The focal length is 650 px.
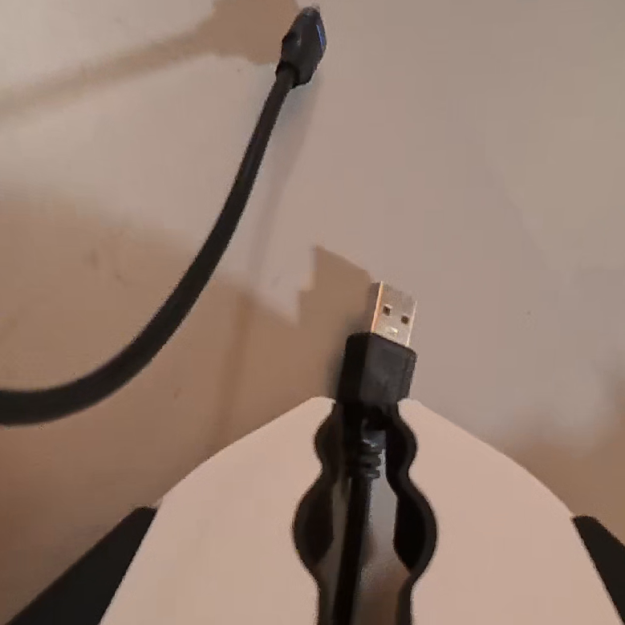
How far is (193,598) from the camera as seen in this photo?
77 millimetres

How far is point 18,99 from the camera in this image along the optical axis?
0.149 metres

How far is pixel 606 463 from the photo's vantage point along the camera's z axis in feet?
0.565

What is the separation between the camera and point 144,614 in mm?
75

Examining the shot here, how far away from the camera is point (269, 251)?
6.20 inches

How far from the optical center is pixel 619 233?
7.96 inches

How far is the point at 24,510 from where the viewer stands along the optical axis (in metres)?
0.121
